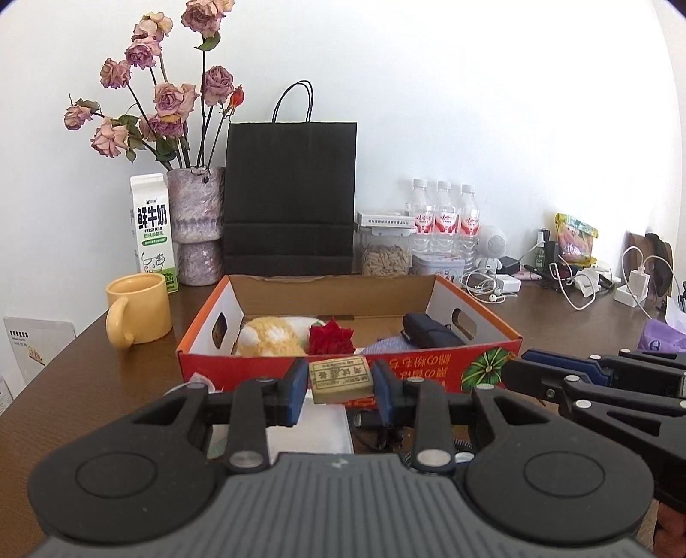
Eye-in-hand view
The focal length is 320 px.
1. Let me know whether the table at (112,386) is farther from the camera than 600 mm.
No.
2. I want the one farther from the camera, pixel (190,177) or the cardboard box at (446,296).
Pixel (190,177).
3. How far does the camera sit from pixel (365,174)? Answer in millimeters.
690 mm.
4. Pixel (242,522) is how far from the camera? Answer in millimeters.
40 mm.
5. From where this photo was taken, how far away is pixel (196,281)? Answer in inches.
24 in.
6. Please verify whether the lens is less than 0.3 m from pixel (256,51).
No.
